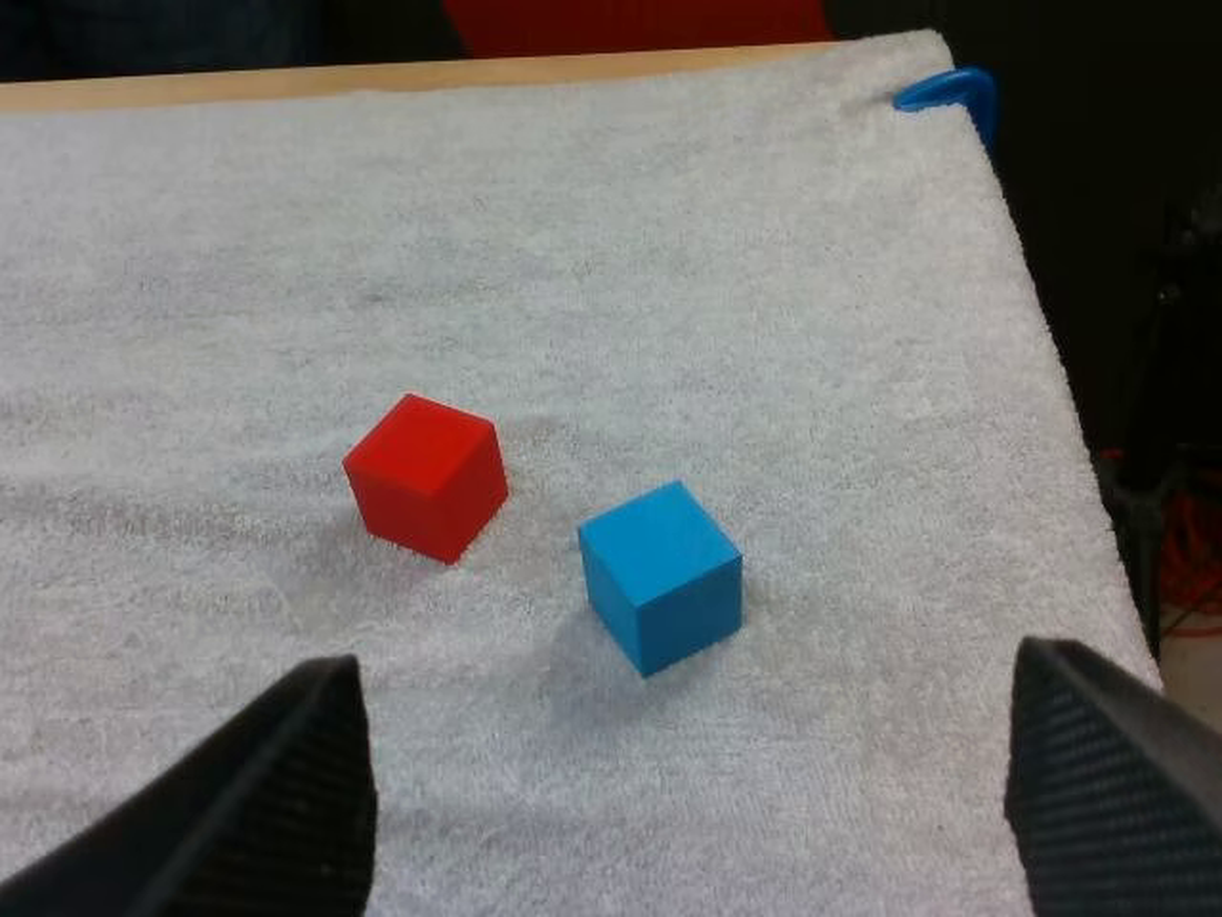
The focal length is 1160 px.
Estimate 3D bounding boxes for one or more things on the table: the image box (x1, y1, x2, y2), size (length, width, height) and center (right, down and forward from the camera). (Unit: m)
blue cube: [579, 481, 741, 676]; [0.040, 0.039, 0.039]; [0.015, 0.041, 0.370] m
red cube: [344, 394, 508, 564]; [0.043, 0.042, 0.032]; [-0.064, 0.009, 0.414] m

